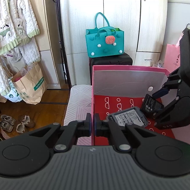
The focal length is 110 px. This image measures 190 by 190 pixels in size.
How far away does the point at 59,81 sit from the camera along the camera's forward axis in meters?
1.274

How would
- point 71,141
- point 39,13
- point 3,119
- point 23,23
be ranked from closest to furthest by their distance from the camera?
point 71,141
point 23,23
point 39,13
point 3,119

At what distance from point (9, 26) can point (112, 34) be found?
0.755 metres

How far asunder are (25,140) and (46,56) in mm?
1160

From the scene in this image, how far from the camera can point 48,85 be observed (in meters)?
1.287

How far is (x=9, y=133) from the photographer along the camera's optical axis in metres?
0.831

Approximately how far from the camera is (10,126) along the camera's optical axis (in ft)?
2.778

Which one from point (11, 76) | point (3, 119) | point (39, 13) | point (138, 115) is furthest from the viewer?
point (11, 76)

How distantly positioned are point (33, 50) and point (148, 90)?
1.040m

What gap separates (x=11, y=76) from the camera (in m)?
1.041

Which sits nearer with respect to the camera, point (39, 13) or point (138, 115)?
point (138, 115)

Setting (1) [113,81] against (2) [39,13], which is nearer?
(1) [113,81]

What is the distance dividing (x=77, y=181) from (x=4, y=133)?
109.3 centimetres

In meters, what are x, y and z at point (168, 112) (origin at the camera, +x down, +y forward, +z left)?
(0.031, 0.158, -0.128)

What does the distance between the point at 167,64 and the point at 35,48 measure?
4.291 feet

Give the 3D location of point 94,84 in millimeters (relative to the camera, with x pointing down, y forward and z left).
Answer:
(-24, 266, 1)

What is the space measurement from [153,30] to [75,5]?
0.788 metres

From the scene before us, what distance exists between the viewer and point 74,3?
0.637m

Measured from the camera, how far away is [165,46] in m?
0.963

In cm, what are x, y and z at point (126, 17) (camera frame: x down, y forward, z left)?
(-68.2, 76.4, -28.7)

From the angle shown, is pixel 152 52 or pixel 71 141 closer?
pixel 71 141

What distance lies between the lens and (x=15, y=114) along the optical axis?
1.009 meters

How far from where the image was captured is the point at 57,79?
48.71 inches
